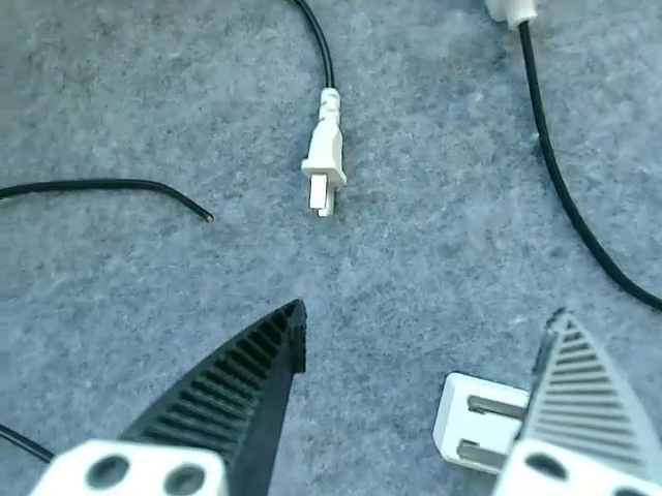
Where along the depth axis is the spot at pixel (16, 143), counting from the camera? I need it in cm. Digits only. 22.5
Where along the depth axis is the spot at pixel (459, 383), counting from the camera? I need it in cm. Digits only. 16.9
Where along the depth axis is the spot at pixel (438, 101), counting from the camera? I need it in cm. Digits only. 19.2
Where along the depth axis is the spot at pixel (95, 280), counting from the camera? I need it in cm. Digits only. 21.4
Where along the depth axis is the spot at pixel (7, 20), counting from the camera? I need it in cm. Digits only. 23.0
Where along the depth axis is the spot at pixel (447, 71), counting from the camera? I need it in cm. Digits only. 19.2
